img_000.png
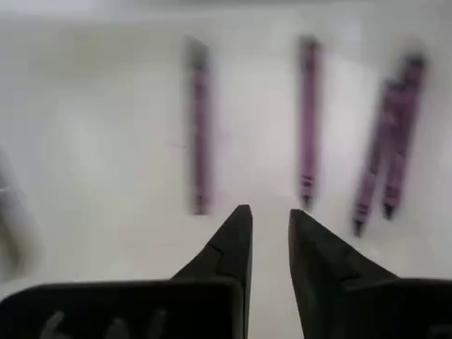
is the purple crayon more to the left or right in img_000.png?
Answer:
Right
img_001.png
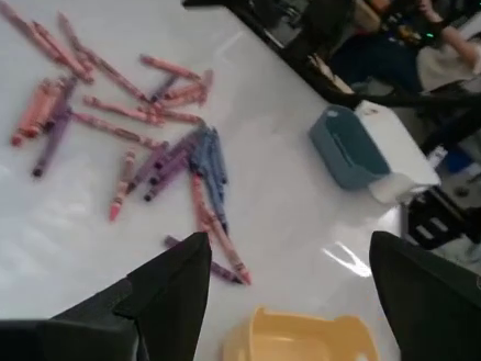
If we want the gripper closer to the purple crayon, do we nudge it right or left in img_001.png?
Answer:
Left
